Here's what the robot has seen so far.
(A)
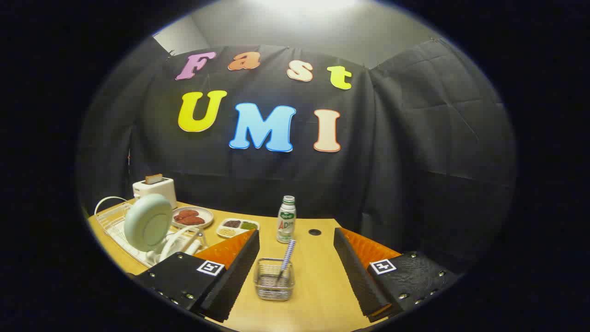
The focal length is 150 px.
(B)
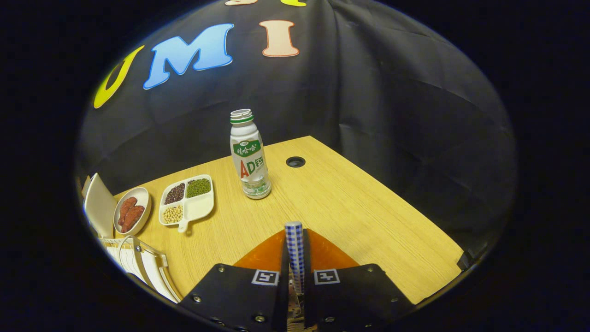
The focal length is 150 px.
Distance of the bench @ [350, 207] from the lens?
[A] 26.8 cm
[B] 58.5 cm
[A] 26.8 cm

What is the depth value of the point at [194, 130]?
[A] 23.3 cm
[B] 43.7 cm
[B] 43.7 cm

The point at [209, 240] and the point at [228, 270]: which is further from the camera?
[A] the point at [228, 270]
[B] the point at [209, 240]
[B] the point at [209, 240]

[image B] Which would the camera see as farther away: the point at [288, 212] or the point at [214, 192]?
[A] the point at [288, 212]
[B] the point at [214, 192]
[B] the point at [214, 192]

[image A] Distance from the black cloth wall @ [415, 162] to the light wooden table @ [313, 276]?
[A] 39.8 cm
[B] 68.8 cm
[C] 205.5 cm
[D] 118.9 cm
[B] 68.8 cm

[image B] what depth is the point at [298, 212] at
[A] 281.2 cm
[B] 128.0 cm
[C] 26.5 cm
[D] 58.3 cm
[C] 26.5 cm

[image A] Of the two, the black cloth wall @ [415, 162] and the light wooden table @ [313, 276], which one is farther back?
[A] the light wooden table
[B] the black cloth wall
[B] the black cloth wall

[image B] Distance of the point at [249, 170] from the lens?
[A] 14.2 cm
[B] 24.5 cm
[B] 24.5 cm

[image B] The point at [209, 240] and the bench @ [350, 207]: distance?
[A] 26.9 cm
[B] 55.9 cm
[A] 26.9 cm

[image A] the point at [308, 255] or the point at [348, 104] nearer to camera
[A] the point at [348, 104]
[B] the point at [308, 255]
[B] the point at [308, 255]

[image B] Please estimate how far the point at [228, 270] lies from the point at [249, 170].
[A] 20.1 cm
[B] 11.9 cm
[A] 20.1 cm

